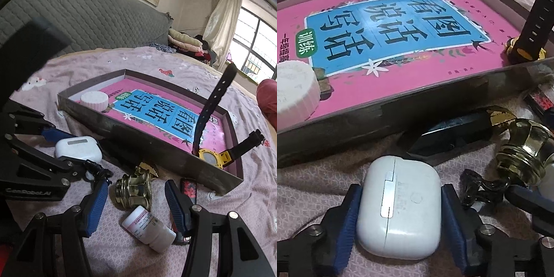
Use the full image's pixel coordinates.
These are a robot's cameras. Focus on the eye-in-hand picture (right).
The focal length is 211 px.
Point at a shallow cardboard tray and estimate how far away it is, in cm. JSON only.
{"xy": [304, 140], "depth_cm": 9.6}
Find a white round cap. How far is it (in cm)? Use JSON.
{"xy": [284, 96], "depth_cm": 11.0}
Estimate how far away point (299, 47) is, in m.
0.161
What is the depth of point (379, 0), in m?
0.209
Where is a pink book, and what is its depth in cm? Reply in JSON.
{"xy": [390, 44], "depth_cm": 16.4}
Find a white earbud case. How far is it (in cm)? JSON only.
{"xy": [398, 208], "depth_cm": 9.7}
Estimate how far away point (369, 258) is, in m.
0.093
